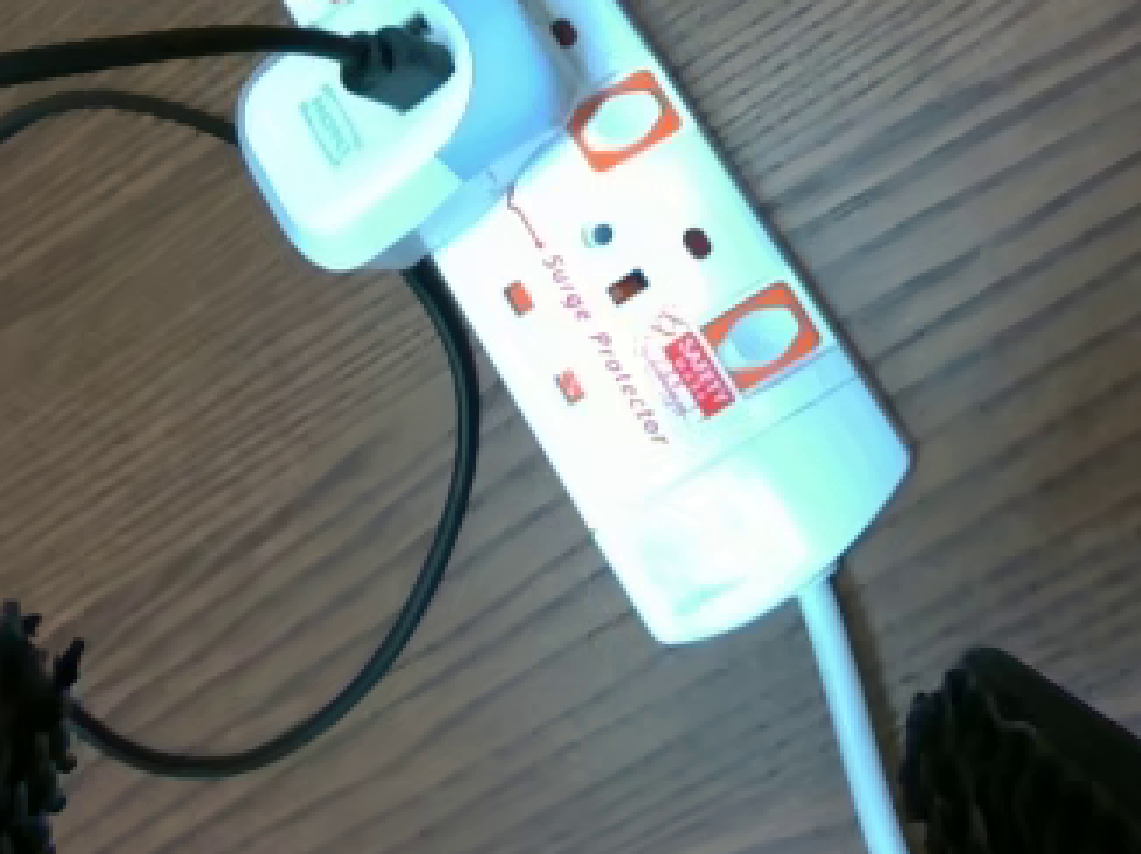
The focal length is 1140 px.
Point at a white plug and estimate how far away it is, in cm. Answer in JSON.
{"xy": [379, 173], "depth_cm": 23.1}
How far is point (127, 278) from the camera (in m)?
0.32
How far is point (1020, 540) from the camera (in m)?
0.24
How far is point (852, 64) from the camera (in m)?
0.25
